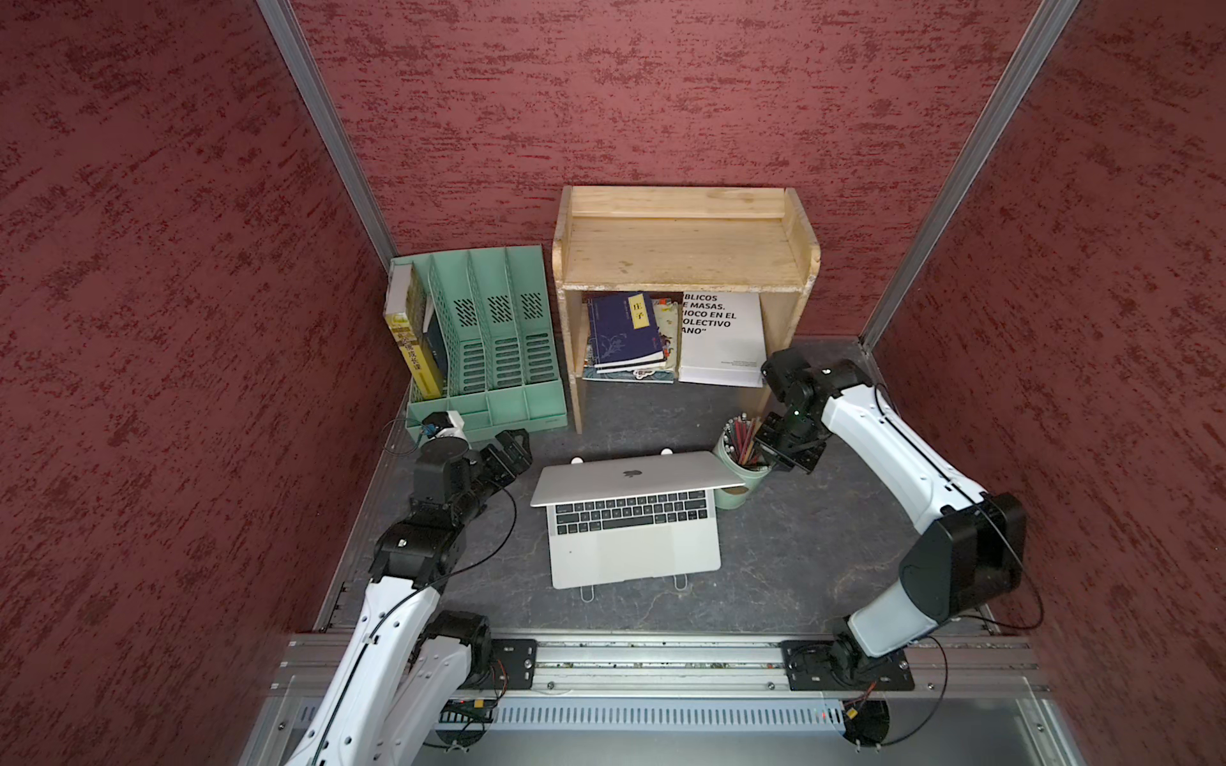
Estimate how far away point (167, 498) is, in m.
0.56
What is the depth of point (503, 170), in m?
0.92
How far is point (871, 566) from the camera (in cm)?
86.5
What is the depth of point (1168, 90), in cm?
58.1
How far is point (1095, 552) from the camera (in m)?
0.67
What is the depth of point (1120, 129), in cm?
63.6
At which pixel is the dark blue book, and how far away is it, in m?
(624, 329), 0.908 m
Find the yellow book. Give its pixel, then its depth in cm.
(405, 307), 91.2 cm
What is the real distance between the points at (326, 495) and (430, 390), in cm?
29.3
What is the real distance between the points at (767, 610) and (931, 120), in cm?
93.9
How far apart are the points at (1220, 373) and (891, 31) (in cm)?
64.7
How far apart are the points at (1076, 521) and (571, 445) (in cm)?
86.7
